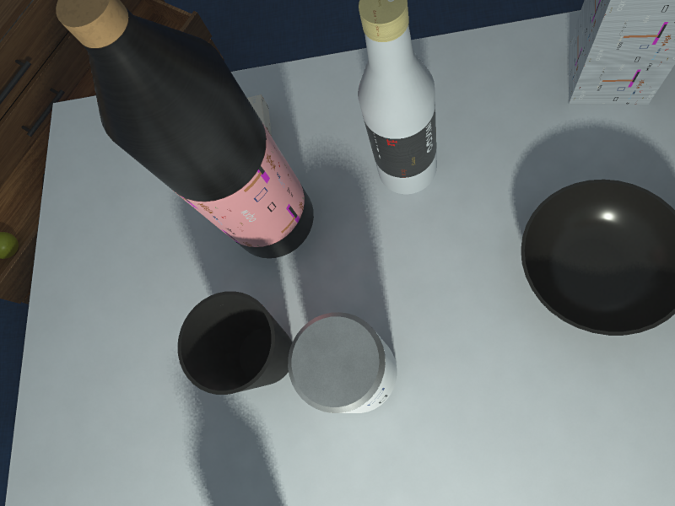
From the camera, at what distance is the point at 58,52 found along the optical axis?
1204mm

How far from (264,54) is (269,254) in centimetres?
125.0

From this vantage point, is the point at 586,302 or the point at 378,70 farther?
the point at 586,302

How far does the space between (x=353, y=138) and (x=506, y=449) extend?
33.6 centimetres

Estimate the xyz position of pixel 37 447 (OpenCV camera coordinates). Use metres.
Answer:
(-0.302, 0.196, 0.532)

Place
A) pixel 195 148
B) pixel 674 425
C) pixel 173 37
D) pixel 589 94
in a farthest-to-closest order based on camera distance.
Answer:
pixel 589 94, pixel 674 425, pixel 195 148, pixel 173 37

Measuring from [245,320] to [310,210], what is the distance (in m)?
0.129

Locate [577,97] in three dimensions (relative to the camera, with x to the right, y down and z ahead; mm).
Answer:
(234, -152, 516)

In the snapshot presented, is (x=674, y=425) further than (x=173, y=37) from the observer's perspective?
Yes

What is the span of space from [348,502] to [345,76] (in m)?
0.433

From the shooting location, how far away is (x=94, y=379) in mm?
542

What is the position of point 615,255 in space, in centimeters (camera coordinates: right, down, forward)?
(25.0, 0.2, 47.6)

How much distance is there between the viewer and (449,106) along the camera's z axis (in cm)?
55.4

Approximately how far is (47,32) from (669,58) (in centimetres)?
120.3

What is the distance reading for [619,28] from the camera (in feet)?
1.383

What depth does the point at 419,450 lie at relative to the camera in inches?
18.26

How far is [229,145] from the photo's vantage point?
0.350m

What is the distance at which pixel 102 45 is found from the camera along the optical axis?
0.272 metres

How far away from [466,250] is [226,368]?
0.250 metres

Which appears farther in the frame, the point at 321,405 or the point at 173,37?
the point at 321,405

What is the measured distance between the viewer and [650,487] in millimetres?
424

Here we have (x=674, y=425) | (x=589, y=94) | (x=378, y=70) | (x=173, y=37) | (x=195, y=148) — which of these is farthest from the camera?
(x=589, y=94)

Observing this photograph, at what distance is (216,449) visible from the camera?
1.633 feet
